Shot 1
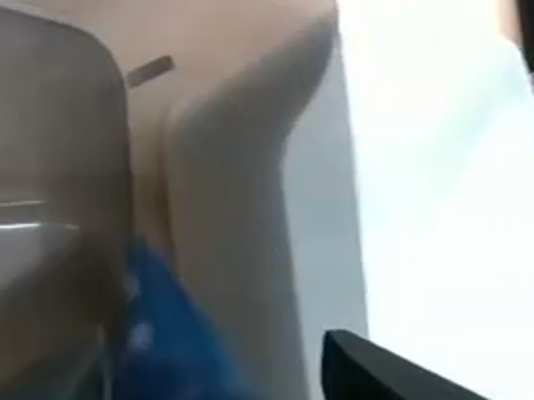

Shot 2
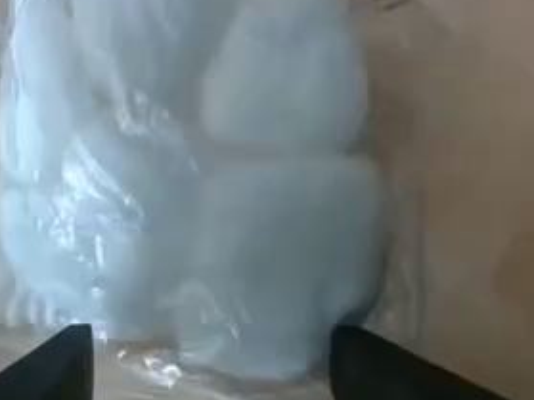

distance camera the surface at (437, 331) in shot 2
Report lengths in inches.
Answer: 4.0 inches.
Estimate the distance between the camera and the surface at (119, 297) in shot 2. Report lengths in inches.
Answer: 4.3 inches.
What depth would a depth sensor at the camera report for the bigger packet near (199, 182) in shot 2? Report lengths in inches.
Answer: 4.3 inches.
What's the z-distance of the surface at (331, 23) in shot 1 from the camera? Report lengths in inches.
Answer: 6.9 inches.
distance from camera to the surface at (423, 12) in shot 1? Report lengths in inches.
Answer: 8.6 inches.
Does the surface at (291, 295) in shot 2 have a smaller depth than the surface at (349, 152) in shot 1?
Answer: Yes.
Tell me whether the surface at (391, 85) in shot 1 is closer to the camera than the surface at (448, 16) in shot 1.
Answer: Yes.
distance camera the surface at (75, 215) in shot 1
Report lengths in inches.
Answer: 7.5 inches.
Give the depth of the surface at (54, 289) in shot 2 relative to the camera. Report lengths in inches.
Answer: 4.4 inches.
